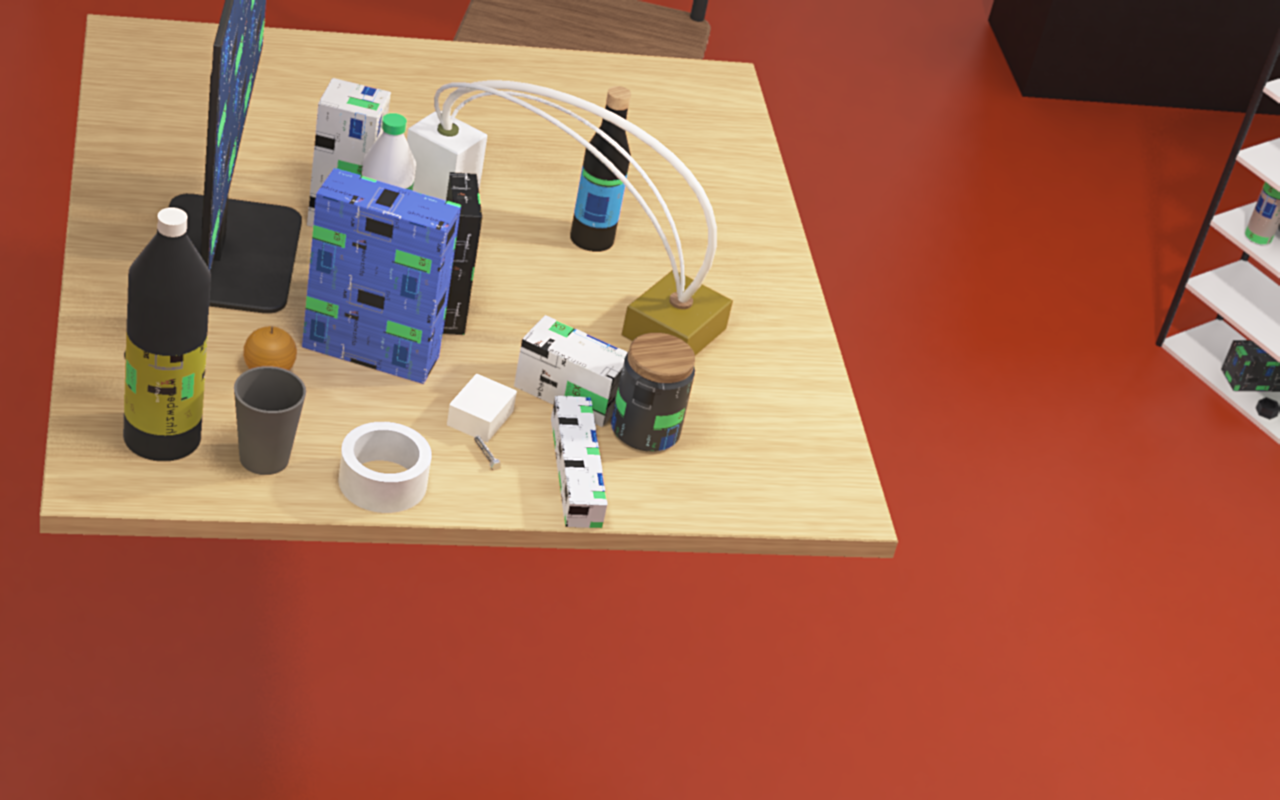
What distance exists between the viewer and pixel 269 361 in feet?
8.953

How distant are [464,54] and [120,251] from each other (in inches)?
27.58

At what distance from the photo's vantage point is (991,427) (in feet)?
14.121

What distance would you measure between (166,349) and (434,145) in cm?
59.9

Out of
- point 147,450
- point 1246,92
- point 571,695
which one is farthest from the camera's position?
point 1246,92

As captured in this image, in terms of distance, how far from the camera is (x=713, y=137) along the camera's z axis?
10.923 ft

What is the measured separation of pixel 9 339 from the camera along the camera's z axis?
403.7 cm

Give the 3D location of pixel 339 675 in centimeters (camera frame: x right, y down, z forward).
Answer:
(-46.1, 42.3, 356.8)

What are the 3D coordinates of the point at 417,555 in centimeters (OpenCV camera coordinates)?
(-36.3, 25.4, 379.6)

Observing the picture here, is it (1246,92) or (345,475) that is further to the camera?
(1246,92)

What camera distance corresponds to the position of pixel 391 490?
2602mm

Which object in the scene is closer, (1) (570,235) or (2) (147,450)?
(2) (147,450)

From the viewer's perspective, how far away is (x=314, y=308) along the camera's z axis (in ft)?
9.112

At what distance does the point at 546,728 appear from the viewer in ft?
11.664

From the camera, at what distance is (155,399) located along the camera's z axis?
8.422 feet

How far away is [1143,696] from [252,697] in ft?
4.756

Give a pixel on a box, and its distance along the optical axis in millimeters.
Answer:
(578, 462), 2685 millimeters

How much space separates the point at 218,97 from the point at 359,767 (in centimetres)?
128.6
